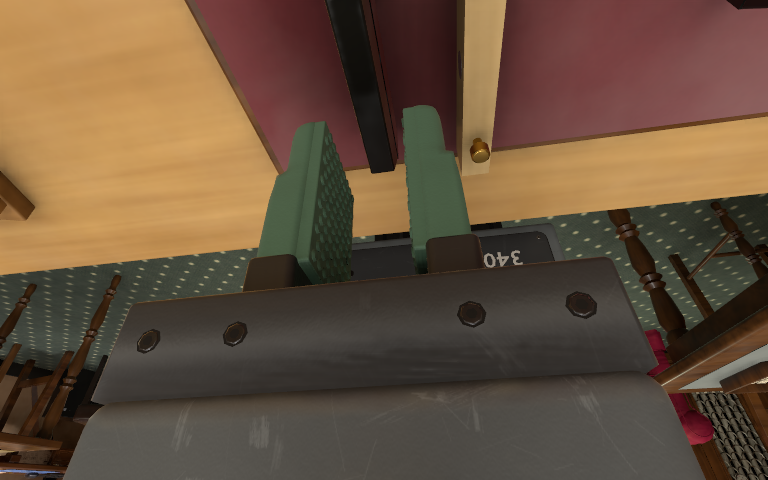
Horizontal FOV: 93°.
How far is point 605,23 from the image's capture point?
139mm

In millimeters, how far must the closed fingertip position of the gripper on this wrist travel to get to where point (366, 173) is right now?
85

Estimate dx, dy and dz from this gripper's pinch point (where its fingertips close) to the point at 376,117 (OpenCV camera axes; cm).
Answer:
(0.0, -1.6, 0.4)

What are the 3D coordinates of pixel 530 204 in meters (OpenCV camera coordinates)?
(0.094, -0.023, 0.236)

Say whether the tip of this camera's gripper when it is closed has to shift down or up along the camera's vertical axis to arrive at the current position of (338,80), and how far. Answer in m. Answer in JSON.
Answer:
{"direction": "up", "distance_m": 0.040}

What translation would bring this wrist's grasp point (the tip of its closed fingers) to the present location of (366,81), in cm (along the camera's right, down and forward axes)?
(-0.3, -2.4, -0.8)

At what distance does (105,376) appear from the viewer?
0.223 feet

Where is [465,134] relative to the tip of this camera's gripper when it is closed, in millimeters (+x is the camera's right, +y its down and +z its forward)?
(38, -17, 28)

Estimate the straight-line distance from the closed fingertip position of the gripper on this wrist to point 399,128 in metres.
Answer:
0.06

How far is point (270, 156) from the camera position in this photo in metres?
0.19

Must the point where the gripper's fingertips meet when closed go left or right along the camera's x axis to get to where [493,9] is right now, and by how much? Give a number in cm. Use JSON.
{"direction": "right", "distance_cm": 3.8}

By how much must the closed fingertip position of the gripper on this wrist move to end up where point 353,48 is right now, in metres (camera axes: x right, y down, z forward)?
(-0.006, -0.030, -0.016)

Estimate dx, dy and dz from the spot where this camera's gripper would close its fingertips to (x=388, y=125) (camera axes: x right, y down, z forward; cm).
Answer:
(0.5, -1.6, 1.3)

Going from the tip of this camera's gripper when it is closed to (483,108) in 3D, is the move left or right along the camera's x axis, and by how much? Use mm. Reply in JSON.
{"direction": "right", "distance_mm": 43}

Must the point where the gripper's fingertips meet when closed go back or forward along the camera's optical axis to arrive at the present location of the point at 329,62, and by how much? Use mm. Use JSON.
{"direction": "forward", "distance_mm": 22}

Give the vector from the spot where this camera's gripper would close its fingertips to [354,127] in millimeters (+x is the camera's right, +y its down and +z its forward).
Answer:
(-11, -26, 48)

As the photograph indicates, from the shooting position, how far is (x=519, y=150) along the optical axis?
20.0 cm

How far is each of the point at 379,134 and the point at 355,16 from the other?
42 millimetres
